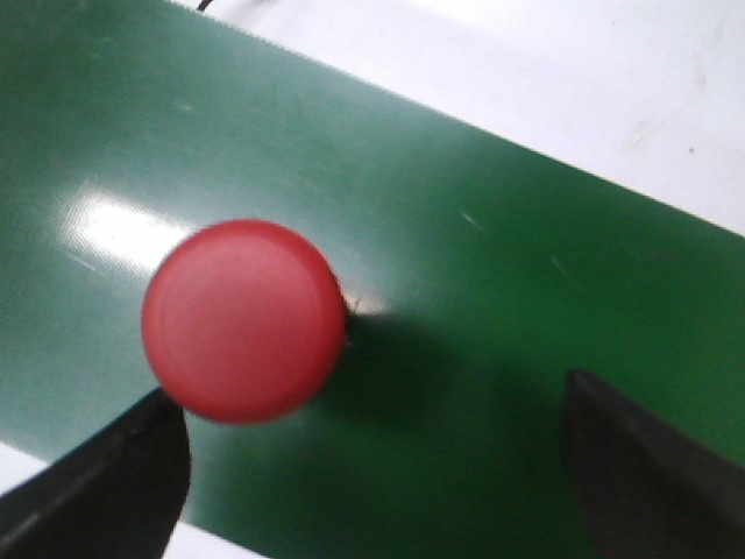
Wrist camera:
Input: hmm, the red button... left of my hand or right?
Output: Should be left.
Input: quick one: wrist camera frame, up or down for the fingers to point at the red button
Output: Go up.
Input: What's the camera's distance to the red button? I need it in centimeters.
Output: About 8.3 centimeters from the camera.
